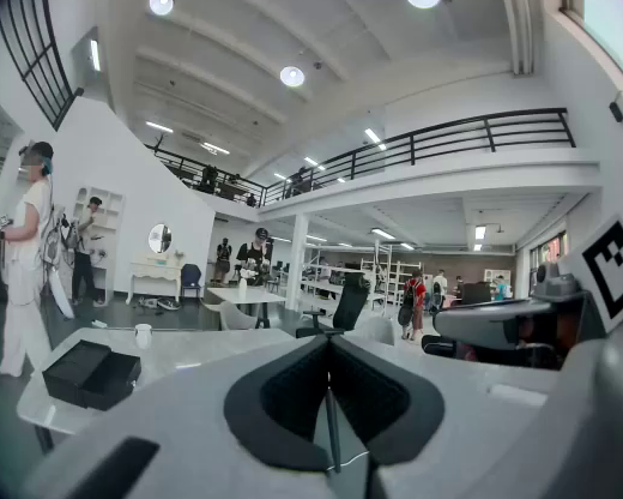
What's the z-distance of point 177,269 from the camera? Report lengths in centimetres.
approximately 313.0 centimetres
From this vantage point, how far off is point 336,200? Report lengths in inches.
approximately 142.9 inches
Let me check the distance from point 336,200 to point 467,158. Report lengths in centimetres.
approximately 246.0 centimetres
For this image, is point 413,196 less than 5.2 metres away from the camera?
yes
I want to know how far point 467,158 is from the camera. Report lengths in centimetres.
approximately 181.1 centimetres
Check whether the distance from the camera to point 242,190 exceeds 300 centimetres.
yes
